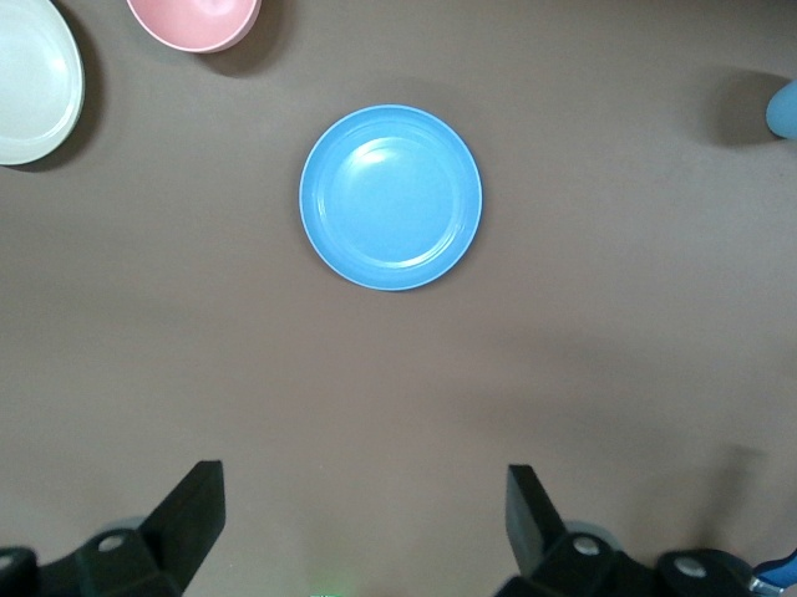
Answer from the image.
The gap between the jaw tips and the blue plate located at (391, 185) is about 16.4 in.
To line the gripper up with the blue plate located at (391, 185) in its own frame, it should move 0.1 in to the right and 5.6 in up.
